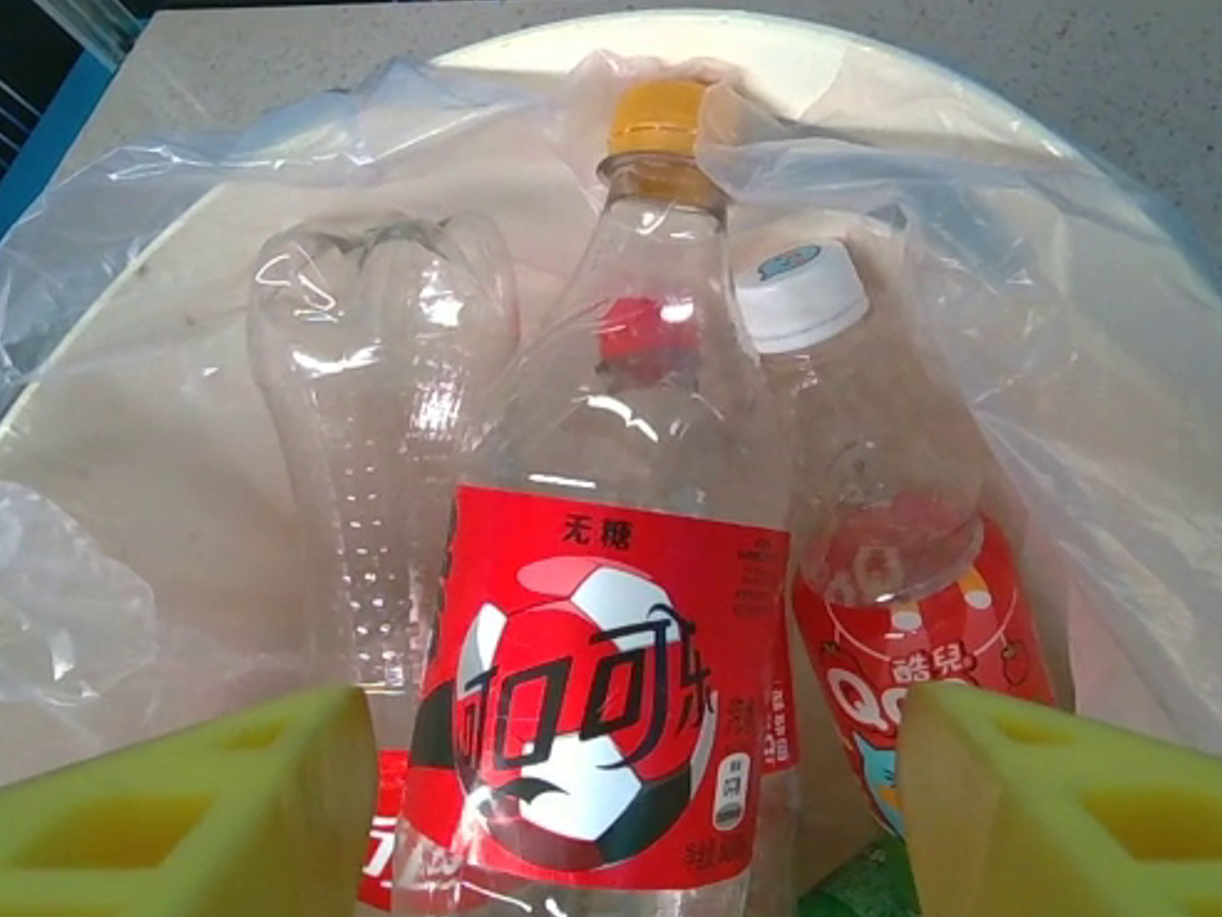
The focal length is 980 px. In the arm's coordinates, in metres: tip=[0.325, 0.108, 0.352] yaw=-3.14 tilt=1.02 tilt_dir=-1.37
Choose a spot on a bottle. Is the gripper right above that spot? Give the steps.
Bottle: pixel (579, 808)
Going straight down, the gripper lands at: (902, 884)
Error right in the image: about -0.034 m
Error up in the image: about 0.002 m
Image right, in the arm's axes = (cos(yaw), sin(yaw)) = (cos(-3.14), sin(-3.14)) = (-1.000, -0.002)
Image up, in the arm's axes = (-sin(yaw), cos(yaw)) = (0.002, -1.000)
Move = error right * image right + error up * image up = -0.034 * (-1.000, -0.002) + 0.002 * (0.002, -1.000) = (0.034, -0.002) m
Goal = tip + move = (0.325, 0.108) + (0.034, -0.002) = (0.359, 0.106) m
Length of the move = sqrt(0.034^2 + (-0.002)^2) = 0.034 m
Lined up (within 0.02 m)? 0.034 >= 0.02, so no
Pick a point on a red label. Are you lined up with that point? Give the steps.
Red label: pixel (592, 734)
Going straight down, the gripper lands at: (902, 884)
Error right in the image: about -0.030 m
Error up in the image: about 0.013 m
Image right, in the arm's axes = (cos(yaw), sin(yaw)) = (cos(-3.14), sin(-3.14)) = (-1.000, -0.002)
Image up, in the arm's axes = (-sin(yaw), cos(yaw)) = (0.002, -1.000)
Move = error right * image right + error up * image up = -0.030 * (-1.000, -0.002) + 0.013 * (0.002, -1.000) = (0.030, -0.013) m
Goal = tip + move = (0.325, 0.108) + (0.030, -0.013) = (0.355, 0.095) m
Length of the move = sqrt(0.030^2 + (-0.013)^2) = 0.033 m
Lined up (within 0.02 m)? 0.033 >= 0.02, so no
